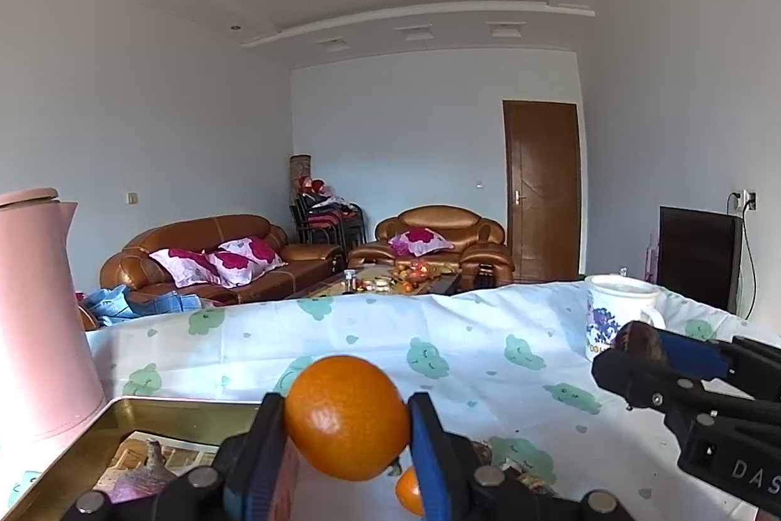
- Looking at this photo, is the small orange fruit at (344,410) or the tin tray farther from where the picture was taken?
- the tin tray
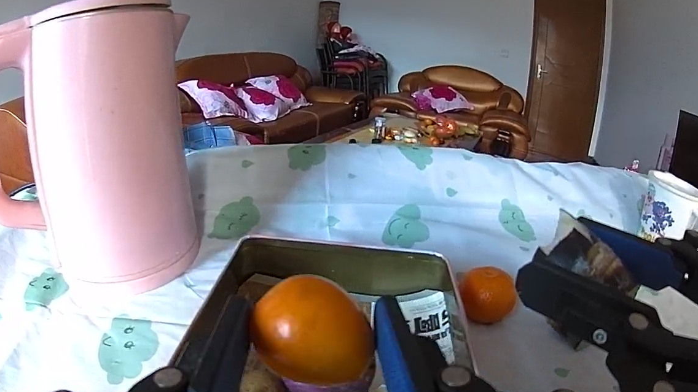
- Looking at this photo, is the tall pink kettle or the large orange fruit at (310,332) farther from where the picture was taken?
- the tall pink kettle
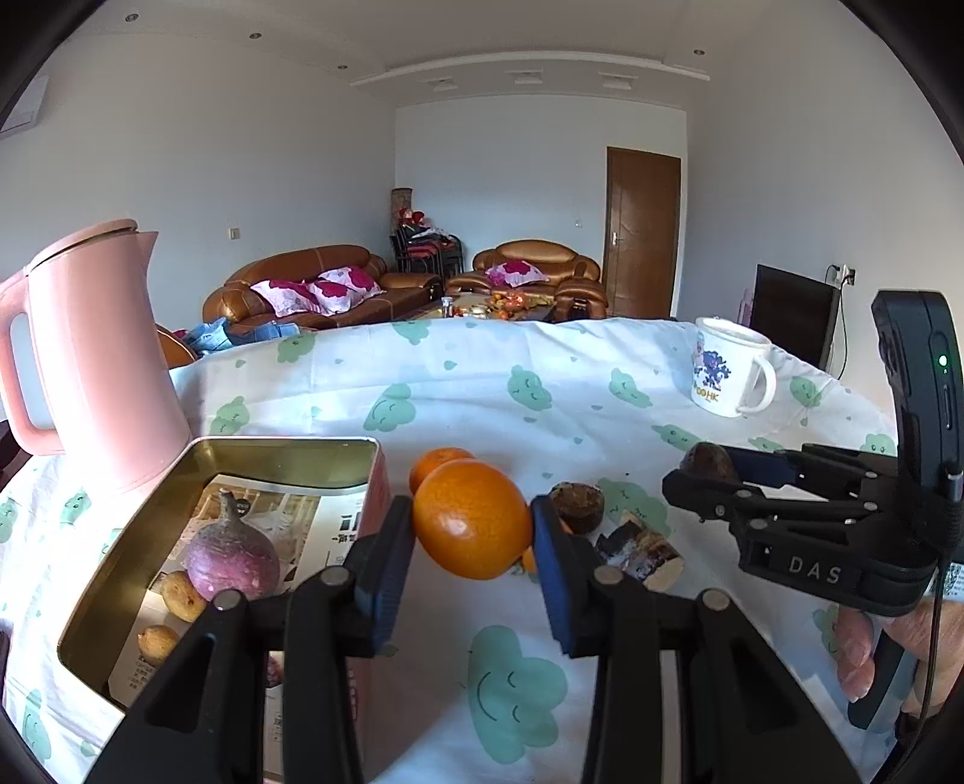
- Looking at this photo, is the orange at (470,515) or the white printed mug farther from where the picture was taken?
- the white printed mug
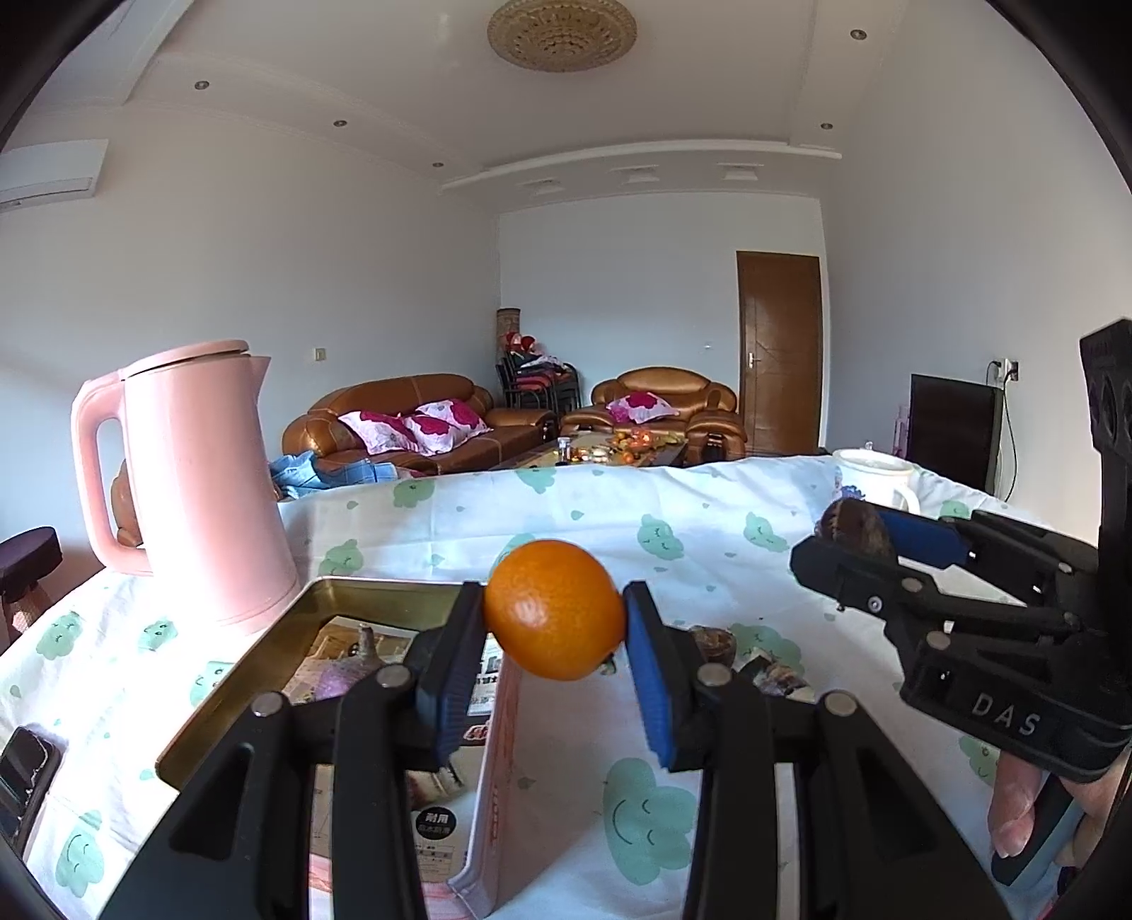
- Looking at this photo, is the white printed mug or the small orange fruit at (552,601) farther from where the picture was taken?
- the white printed mug
